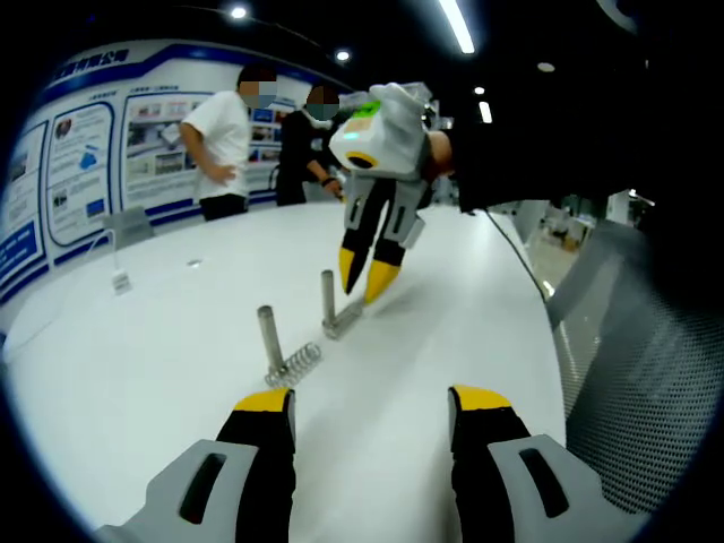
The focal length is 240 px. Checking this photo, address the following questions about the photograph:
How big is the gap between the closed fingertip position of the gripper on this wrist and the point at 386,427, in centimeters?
4.2

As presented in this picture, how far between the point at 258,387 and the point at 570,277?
382 mm

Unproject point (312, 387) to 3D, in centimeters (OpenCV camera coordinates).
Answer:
(-4.1, 8.1, 16.2)

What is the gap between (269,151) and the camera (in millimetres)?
2115

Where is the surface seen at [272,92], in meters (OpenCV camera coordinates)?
(-0.982, -1.915, 1.779)

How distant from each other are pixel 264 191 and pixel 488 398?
256.2cm

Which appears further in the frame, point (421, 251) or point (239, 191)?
point (239, 191)

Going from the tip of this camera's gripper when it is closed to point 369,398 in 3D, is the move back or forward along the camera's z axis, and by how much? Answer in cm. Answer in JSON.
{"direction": "forward", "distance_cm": 4.0}

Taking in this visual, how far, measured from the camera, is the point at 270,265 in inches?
15.42

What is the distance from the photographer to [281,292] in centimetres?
30.1

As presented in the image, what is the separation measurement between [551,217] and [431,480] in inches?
193.24

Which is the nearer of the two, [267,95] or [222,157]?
[222,157]

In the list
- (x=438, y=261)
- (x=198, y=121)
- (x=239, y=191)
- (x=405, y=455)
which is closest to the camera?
(x=405, y=455)

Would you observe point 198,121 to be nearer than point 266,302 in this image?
No

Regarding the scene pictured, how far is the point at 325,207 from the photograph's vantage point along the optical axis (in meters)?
1.123

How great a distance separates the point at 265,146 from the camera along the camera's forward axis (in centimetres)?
205.1

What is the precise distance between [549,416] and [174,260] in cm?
65.5

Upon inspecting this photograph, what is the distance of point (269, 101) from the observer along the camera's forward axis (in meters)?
1.814

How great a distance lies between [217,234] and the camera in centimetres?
62.3

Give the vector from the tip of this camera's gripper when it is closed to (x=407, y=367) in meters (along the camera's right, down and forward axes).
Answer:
(0.030, 0.015, 0.071)

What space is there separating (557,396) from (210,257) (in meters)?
0.585

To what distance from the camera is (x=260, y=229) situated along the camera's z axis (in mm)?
682

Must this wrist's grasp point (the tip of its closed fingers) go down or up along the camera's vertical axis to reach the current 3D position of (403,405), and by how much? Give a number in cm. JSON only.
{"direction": "down", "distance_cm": 3.1}

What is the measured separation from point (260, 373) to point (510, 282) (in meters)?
0.389

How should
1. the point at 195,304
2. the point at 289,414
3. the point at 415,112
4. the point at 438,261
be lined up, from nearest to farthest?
the point at 289,414 → the point at 415,112 → the point at 195,304 → the point at 438,261

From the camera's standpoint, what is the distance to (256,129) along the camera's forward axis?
1886 millimetres

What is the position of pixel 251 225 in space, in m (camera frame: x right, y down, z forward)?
(-0.390, -0.176, 0.732)
